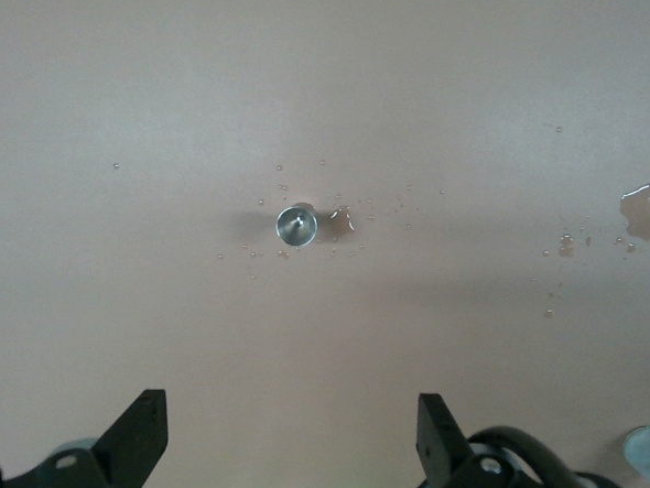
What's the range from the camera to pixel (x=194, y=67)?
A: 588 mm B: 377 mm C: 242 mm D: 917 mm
A
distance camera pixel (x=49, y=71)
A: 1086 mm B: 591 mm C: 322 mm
B
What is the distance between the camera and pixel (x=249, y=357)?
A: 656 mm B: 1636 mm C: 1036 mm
A
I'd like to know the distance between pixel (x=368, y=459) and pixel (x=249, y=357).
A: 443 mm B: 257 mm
B
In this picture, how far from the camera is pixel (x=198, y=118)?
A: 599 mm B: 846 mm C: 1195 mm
A
